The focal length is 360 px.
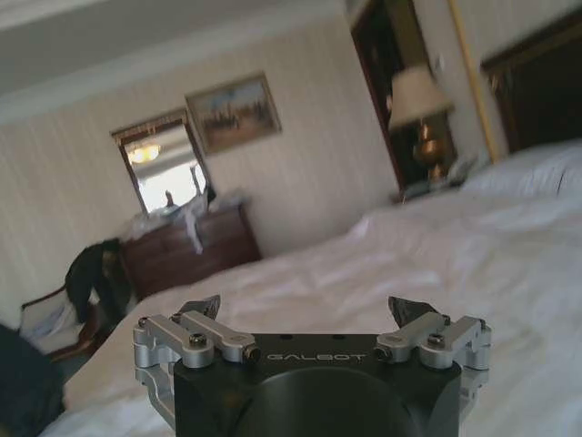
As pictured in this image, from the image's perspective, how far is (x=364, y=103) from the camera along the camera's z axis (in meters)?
3.612

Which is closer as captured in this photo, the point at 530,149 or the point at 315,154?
the point at 530,149

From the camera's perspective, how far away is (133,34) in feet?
9.692

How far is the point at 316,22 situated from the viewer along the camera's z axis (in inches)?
137.84

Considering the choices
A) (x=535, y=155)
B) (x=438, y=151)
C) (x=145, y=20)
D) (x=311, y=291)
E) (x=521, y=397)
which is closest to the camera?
(x=521, y=397)

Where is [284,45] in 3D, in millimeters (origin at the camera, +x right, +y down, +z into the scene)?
(-24, -1726, 3493)

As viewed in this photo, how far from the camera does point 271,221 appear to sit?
11.884ft

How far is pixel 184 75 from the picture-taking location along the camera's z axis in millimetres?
3427

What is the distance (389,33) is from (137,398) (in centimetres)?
347.3

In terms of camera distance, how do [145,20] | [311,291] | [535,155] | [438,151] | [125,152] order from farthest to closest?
[125,152], [145,20], [438,151], [535,155], [311,291]

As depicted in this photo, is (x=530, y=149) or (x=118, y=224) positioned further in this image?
(x=118, y=224)

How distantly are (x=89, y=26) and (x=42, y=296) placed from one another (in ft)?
8.204

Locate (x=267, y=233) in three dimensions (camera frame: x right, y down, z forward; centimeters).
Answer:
(-19.1, 12.4, 362.7)

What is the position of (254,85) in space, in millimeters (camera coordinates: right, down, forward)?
(-318, -1337, 3491)

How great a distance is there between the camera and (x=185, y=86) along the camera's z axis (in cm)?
343.8

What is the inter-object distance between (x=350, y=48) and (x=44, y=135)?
3083 mm

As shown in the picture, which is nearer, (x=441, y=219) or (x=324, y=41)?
(x=441, y=219)

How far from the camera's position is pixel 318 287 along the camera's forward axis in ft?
3.609

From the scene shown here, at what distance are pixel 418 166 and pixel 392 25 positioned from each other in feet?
4.563

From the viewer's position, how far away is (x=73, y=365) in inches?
121.19

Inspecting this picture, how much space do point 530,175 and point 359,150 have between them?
2.363m

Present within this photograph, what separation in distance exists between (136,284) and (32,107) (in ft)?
6.418

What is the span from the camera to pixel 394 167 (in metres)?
3.657
